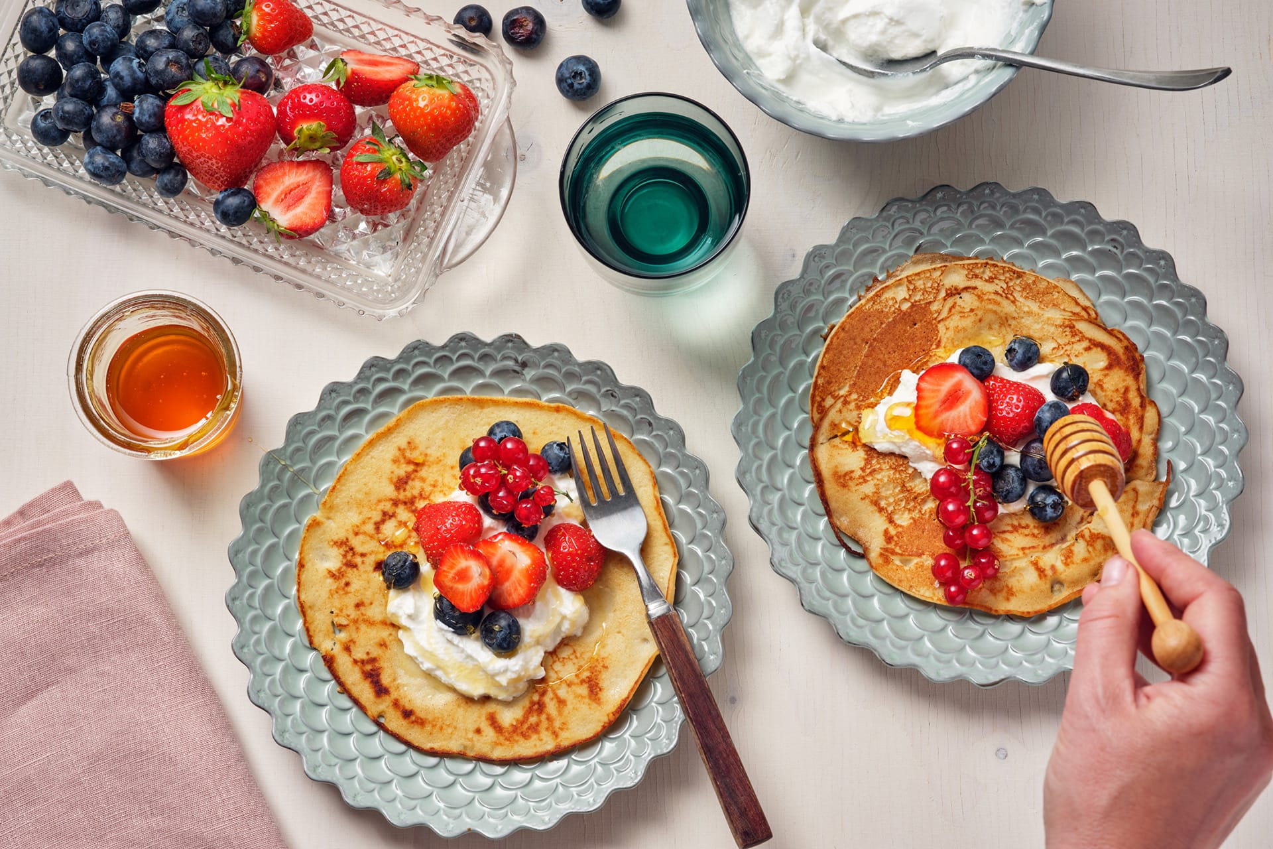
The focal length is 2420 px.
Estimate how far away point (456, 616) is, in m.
1.223
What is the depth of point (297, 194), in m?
1.247
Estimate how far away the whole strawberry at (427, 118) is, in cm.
123.9
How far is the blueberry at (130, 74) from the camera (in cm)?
123.6
